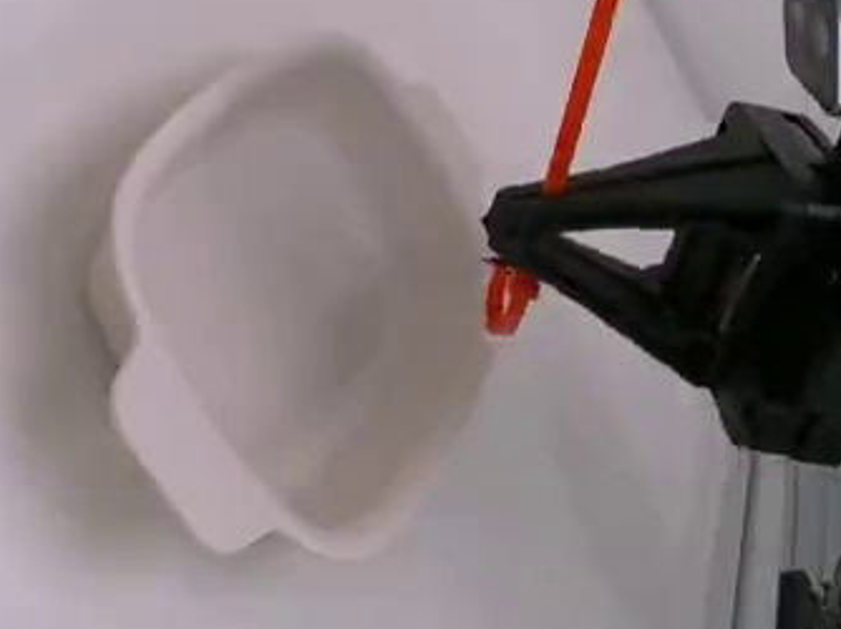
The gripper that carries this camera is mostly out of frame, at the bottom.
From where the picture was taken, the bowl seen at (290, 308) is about 36.6 cm away.
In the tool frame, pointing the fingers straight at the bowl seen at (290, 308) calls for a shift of 1.8 cm left and 10.7 cm down.
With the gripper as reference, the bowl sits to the left.
